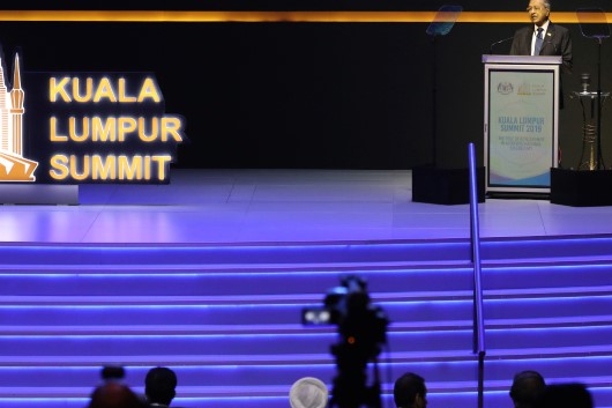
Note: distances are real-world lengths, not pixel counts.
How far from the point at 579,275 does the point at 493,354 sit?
5.42ft

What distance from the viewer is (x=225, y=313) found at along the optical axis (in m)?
18.1

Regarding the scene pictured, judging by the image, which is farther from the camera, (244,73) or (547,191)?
(244,73)

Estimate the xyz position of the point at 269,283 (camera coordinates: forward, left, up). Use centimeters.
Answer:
(1865, 24, -52)

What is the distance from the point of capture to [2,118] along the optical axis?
23.6 metres

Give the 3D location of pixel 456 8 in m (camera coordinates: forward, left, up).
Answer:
(23.41, -1.22, 1.58)

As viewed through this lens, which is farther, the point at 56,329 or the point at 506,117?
the point at 506,117

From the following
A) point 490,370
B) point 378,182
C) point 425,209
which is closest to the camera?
point 490,370

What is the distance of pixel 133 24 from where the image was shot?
2945cm

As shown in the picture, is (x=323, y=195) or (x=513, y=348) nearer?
(x=513, y=348)

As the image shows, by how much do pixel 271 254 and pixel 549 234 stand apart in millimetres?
2007

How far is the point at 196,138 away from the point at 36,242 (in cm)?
1065

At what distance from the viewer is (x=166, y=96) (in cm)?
2980

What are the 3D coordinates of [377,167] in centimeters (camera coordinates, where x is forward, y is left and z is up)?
(3008, -74, 39)

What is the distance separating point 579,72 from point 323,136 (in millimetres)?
2771

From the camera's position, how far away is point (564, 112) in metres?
29.5

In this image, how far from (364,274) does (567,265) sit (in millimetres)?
1515

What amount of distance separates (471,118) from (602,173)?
6.32m

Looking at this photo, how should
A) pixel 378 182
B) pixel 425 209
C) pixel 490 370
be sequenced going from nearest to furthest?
pixel 490 370
pixel 425 209
pixel 378 182

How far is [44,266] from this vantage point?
1898cm

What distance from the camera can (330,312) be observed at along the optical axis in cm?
877

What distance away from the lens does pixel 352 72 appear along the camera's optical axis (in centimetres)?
2973

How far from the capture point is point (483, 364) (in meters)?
16.6
